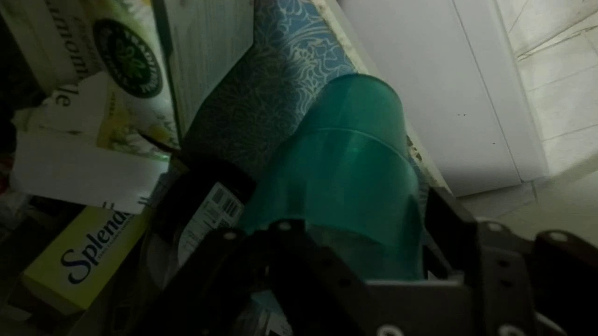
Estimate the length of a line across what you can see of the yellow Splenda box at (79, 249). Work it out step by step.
Physical size ~ 4.8 cm
Endpoints: (60, 234), (112, 276)
Size in pixels = sqrt((112 - 60)**2 + (276 - 234)**2) = 67 px
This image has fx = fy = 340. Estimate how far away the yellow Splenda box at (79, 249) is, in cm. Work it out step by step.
Distance = focal length * physical size / size in pixels = 340 * 4.8 / 67 = 24.4 cm
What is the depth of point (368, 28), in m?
0.302
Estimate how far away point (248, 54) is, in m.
0.240
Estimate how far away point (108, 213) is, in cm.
27.4
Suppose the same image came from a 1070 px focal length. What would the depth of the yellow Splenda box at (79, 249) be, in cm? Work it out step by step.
Distance = focal length * physical size / size in pixels = 1070 * 4.8 / 67 = 76.7 cm
